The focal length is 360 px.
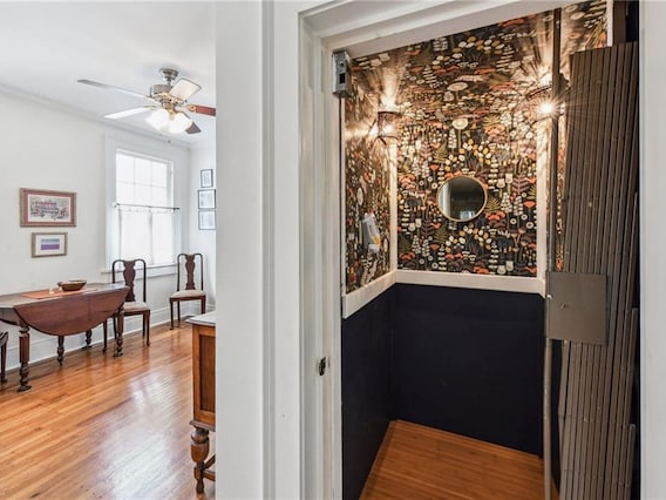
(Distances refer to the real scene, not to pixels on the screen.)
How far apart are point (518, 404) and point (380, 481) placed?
935mm

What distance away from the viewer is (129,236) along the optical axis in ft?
14.7

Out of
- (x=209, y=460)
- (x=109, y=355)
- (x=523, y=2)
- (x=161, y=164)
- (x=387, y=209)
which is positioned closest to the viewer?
(x=523, y=2)

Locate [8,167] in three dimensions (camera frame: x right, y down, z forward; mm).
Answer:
(-2996, -764, 3245)

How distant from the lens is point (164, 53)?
2475mm

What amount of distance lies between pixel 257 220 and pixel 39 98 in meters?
3.80

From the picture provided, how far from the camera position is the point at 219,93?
1.01 meters

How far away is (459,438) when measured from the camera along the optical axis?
2296 mm

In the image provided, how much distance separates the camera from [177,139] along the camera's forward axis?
16.0 feet

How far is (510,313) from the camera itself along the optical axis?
219 cm

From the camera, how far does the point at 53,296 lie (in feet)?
10.4

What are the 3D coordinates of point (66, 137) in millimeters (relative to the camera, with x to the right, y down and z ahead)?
(-2785, -1169, 3685)

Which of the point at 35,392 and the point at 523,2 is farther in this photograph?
the point at 35,392

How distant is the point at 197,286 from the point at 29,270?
2.14m

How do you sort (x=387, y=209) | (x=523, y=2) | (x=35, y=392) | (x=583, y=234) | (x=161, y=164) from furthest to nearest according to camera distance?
1. (x=161, y=164)
2. (x=35, y=392)
3. (x=387, y=209)
4. (x=583, y=234)
5. (x=523, y=2)

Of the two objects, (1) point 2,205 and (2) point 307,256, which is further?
(1) point 2,205

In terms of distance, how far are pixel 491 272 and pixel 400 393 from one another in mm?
1010

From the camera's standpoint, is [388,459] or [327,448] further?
[388,459]

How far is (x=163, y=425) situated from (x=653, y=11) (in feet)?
9.62

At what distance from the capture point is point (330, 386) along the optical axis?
1.17m

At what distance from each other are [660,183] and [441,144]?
176 cm

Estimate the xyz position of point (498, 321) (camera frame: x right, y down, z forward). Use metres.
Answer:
(1.00, 0.43, 2.22)

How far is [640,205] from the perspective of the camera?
763 mm
